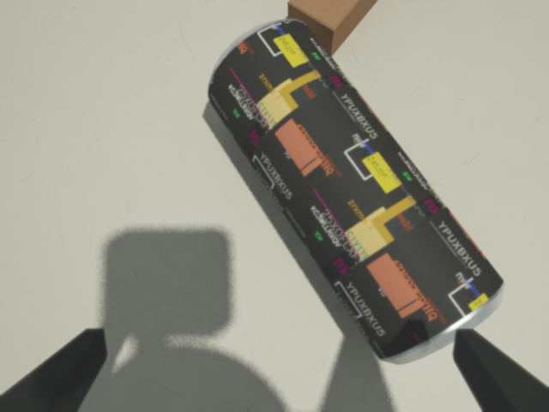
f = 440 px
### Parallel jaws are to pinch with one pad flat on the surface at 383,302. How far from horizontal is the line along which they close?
49 degrees

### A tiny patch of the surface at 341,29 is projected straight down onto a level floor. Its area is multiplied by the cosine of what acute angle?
89 degrees

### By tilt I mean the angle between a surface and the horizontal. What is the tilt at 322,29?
89 degrees

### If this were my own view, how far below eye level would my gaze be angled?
75 degrees

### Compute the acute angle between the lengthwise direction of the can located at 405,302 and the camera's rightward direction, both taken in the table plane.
58 degrees

